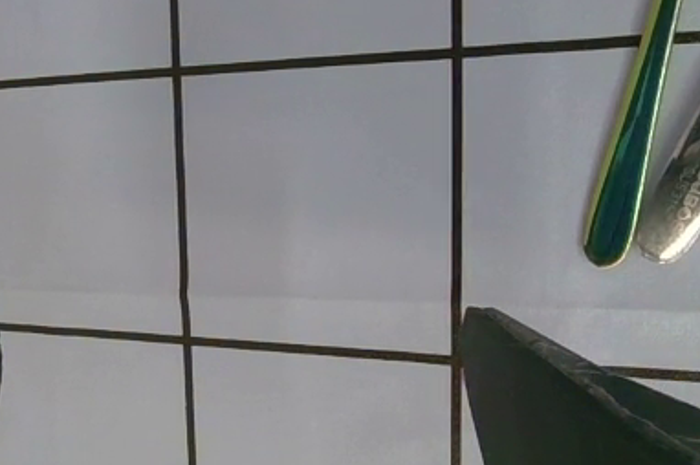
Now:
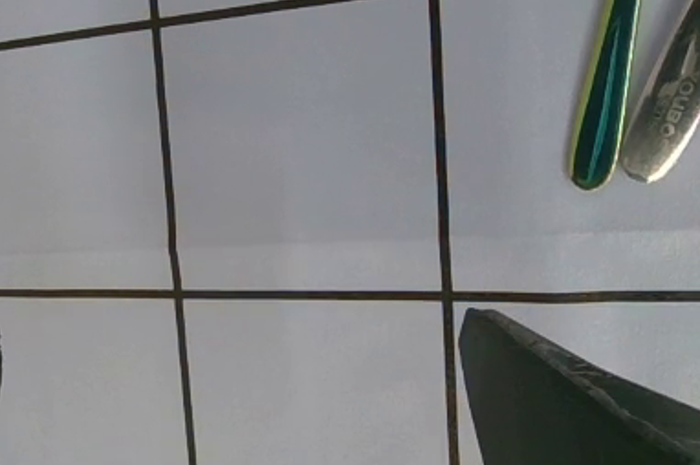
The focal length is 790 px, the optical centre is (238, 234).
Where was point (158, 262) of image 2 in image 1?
[168, 307]
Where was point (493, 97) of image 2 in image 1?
[512, 169]
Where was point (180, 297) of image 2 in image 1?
[189, 343]
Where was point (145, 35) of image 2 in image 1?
[166, 83]
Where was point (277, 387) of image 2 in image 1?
[282, 438]
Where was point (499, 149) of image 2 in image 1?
[515, 219]
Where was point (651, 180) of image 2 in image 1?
[665, 261]
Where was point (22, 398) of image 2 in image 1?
[26, 431]
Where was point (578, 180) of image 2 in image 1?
[592, 255]
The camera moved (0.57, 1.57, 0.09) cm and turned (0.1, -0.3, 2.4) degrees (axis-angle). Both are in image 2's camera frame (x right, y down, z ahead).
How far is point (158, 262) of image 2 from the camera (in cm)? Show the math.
In image 1: (168, 307)
Lens distortion: small
Without the rotation = (168, 307) rotated by (-0.1, 0.3, -2.4) degrees = (175, 311)
Disparity in y = 311 − 262 = 49 px
Pixels from centre = 311 − 234 = 77 px
Depth = (focal length × move down − pixels from centre × move ahead) / disparity = (790 × 1.57 − 77 × 0.09) / 49 = (1240.3 − 6.93) / 49 = 1233.37 / 49 = 25.2 cm
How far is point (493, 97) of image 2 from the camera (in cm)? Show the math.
In image 1: (512, 169)
Lens distortion: small
Without the rotation = (512, 169) rotated by (-0.1, 0.3, -2.4) degrees = (514, 159)
Disparity in y = 159 − 97 = 62 px
Pixels from centre = 159 − 234 = -75 px
Depth = (focal length × move down − pixels from centre × move ahead) / disparity = (790 × 1.57 − (-75) × 0.09) / 62 = (1240.3 − (-6.75)) / 62 = 1247.05 / 62 = 20.1 cm
